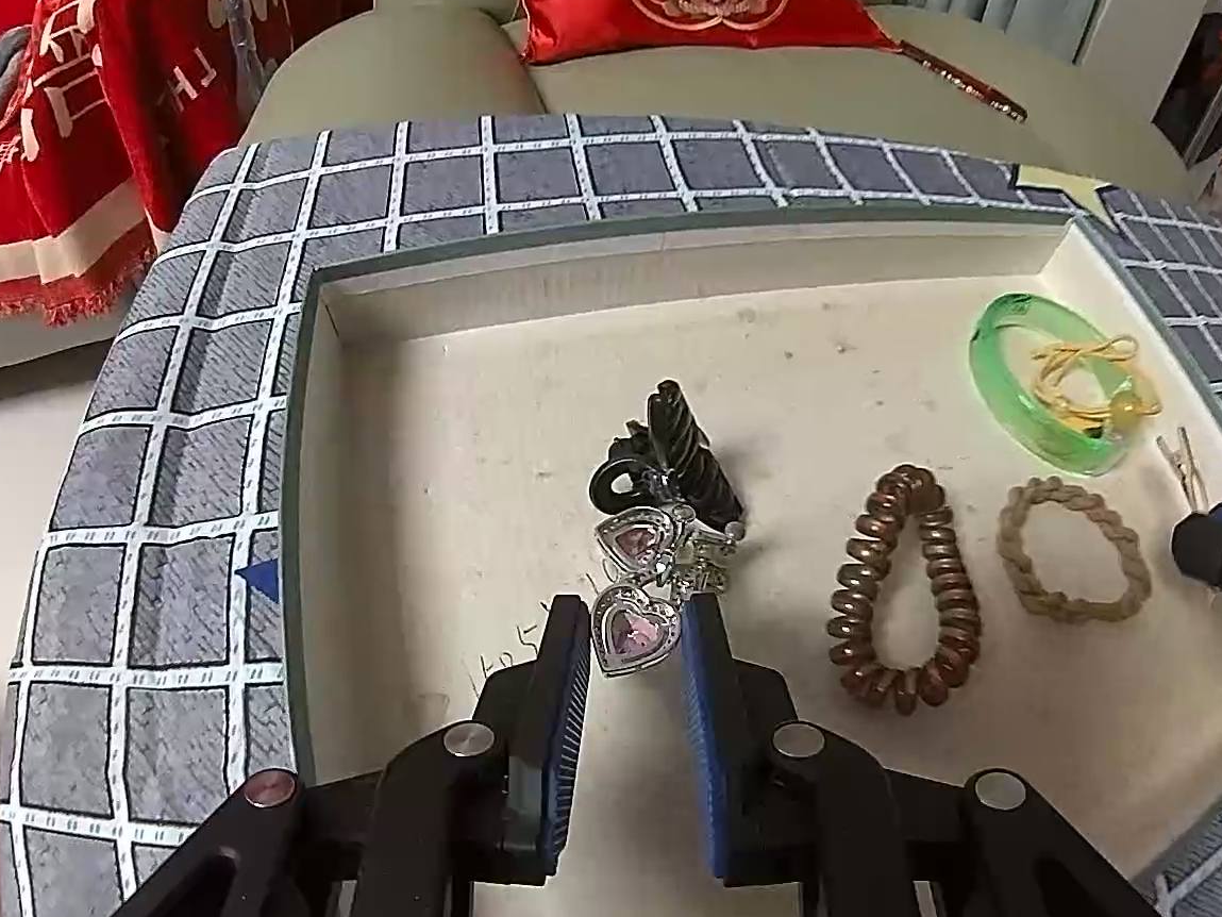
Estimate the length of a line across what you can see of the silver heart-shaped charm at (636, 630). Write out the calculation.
True size ≈ 1.9 cm
Edge pixels: (625, 583), (645, 667)
Apparent size = sqrt((645 - 625)^2 + (667 - 583)^2) = 86 px
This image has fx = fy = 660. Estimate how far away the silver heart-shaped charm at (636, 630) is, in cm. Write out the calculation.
Distance from the camera = focal length * true size / apparent size = 660 * 1.9 / 86 = 14.6 cm
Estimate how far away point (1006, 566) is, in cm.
16.3
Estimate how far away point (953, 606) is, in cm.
14.4
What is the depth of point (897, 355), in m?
0.206
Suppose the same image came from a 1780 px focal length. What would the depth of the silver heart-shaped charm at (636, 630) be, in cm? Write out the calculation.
Distance from the camera = focal length * true size / apparent size = 1780 * 1.9 / 86 = 39.3 cm
